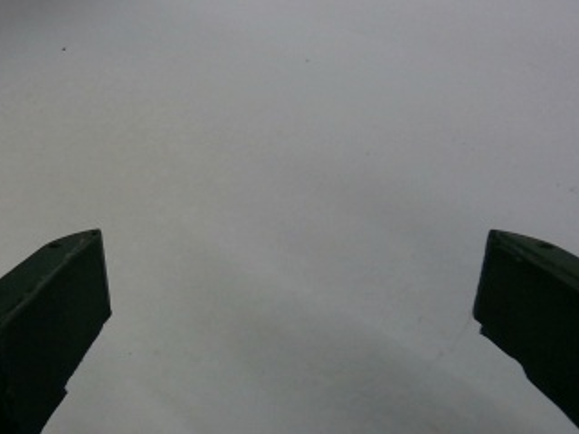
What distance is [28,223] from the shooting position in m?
0.158

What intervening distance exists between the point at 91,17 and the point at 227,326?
256mm

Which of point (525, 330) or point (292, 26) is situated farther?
point (292, 26)

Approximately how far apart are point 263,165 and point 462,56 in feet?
0.468

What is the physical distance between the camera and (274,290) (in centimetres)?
14.3

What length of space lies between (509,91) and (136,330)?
216mm

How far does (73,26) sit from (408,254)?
268mm

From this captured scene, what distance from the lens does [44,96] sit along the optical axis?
212 mm

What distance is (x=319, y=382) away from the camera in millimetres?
124

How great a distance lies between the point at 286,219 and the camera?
0.162 metres

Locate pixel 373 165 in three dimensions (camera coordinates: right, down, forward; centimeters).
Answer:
(3.7, -2.3, 18.2)

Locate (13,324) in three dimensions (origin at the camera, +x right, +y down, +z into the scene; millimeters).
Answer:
(-42, 16, 55)

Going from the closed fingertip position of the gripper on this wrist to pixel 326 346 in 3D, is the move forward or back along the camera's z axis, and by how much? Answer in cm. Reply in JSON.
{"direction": "forward", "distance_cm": 1.8}

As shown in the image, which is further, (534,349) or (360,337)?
(360,337)

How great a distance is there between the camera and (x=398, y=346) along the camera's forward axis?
13.2 cm

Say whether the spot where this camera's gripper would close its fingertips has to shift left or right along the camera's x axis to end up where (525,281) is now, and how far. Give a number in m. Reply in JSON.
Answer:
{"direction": "right", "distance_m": 0.048}

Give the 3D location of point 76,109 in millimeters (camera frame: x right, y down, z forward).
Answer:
(-117, -59, 205)

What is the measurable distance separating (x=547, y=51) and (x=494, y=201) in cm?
13.0

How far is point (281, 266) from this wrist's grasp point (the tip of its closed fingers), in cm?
3.8

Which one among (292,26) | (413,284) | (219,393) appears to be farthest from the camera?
(292,26)

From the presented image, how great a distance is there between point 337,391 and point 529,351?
58mm

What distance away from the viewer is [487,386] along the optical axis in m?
0.125

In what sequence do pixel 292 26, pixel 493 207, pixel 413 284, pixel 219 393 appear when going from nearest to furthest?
pixel 219 393 → pixel 413 284 → pixel 493 207 → pixel 292 26

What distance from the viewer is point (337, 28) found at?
257mm

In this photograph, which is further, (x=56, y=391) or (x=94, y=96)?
(x=94, y=96)

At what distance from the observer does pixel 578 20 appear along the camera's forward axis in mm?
262

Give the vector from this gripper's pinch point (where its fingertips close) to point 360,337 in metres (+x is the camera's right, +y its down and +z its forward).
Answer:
(0.025, 0.032, 0.021)
